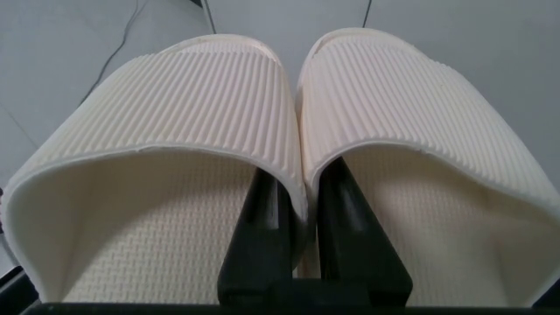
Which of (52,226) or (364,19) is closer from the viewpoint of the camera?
(52,226)

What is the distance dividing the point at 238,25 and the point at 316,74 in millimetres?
349

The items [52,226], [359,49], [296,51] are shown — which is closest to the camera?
[52,226]

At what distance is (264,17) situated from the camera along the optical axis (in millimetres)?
384

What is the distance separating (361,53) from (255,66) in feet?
0.19

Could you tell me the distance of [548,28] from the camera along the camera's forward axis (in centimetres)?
18.6

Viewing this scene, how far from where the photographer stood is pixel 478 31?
21.4 cm

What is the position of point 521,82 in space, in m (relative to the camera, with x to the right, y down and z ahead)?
(0.188, -0.057, 0.217)

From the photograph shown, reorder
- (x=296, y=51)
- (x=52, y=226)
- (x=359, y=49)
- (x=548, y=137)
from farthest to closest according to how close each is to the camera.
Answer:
1. (x=296, y=51)
2. (x=548, y=137)
3. (x=359, y=49)
4. (x=52, y=226)

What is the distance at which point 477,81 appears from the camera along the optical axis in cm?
23.9

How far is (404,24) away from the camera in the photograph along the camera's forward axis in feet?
0.82

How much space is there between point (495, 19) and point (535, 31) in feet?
0.08

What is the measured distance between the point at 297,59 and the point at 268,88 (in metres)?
0.29

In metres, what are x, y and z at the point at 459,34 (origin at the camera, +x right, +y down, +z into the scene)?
(0.145, -0.097, 0.225)

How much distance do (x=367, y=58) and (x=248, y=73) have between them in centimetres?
6.3

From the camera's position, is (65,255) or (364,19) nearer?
(65,255)

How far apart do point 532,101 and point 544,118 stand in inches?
0.67

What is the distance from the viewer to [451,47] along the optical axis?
9.32 inches

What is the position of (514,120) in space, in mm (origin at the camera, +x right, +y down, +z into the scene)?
(200, -30, 238)

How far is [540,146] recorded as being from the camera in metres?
0.24

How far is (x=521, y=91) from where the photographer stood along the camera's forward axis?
0.22 m

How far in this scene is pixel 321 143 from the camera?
0.10 m

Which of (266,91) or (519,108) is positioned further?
(519,108)
